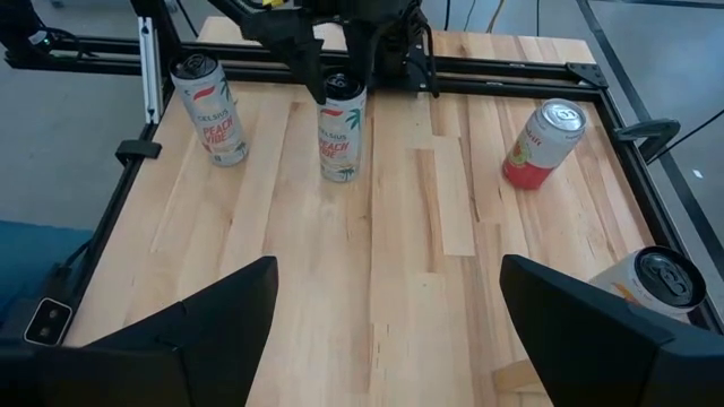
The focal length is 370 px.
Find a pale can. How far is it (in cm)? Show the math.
Pixel: (341, 113)
Edge pixels: (318, 123), (363, 126)
Apparent size = √((363 - 318)² + (126 - 123)²) = 45 px
True size ≈ 5.4 cm
Distance from the camera = focal length × true size / apparent size = 370 × 5.4 / 45 = 44.4 cm
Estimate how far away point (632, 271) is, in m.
0.30
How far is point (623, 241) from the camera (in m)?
0.49
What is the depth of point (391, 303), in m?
0.43
